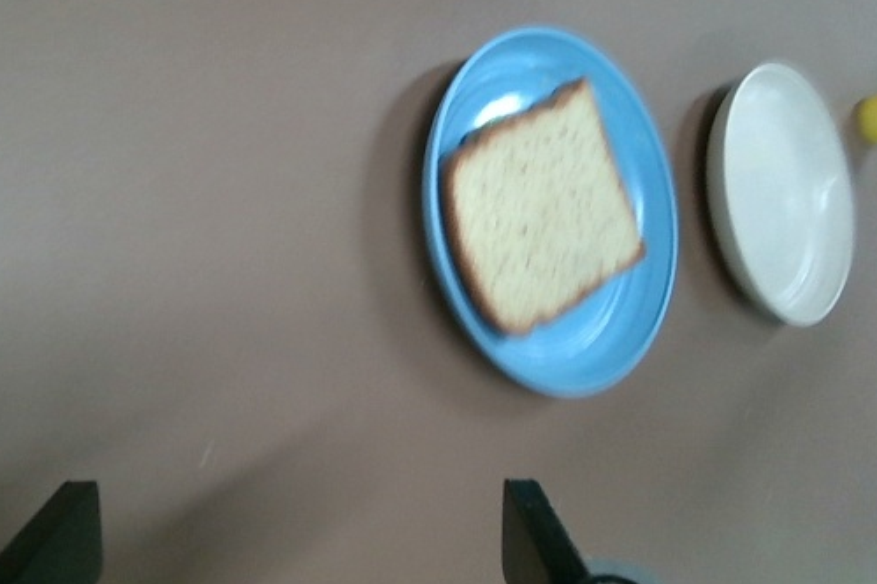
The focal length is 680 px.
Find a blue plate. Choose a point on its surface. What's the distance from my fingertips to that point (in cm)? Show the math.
Where the fingertips would meet: pixel (304, 493), depth ≈ 16.4 cm
Blue plate: pixel (584, 350), depth ≈ 39.6 cm
Ahead = object depth - fingertip depth = 39.6 - 16.4 = 23.2 cm
Right of the fingertips ≈ 14.9 cm
Down from the fingertips ≈ 0.5 cm
Straight-line distance = √(ahead² + right² + down²) = √(23.2² + 14.9² + 0.5²) = 27.6 cm
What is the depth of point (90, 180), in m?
0.267
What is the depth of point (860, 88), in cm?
69.4
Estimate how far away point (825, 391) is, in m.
0.580
